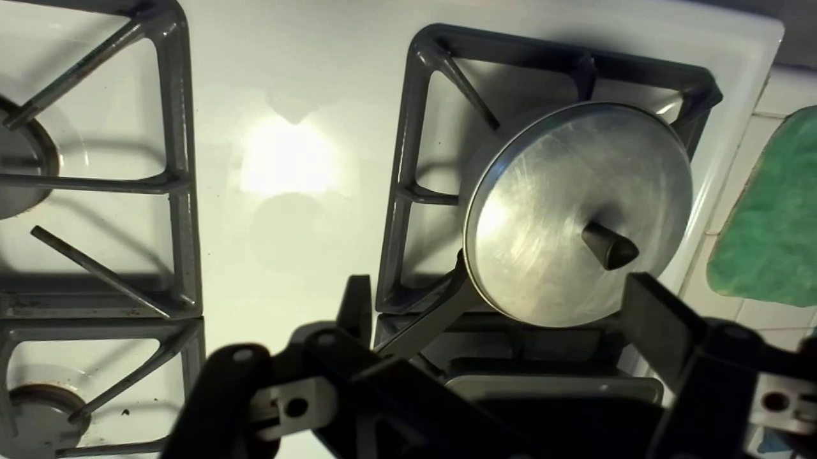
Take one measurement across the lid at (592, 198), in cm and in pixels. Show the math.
Actual size ≈ 15.8 cm
Endpoints: (481, 294), (672, 130)
Size in the image = √((672 − 481)² + (294 − 130)²) = 252 px
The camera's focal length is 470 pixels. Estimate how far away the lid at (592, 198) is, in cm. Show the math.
Distance from the camera = focal length × actual size / size in the image = 470 × 15.8 / 252 = 29.5 cm
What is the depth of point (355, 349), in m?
0.110
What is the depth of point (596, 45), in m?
0.358
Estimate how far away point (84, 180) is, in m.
0.293
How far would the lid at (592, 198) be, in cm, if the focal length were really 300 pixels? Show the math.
Distance from the camera = focal length × actual size / size in the image = 300 × 15.8 / 252 = 18.8 cm
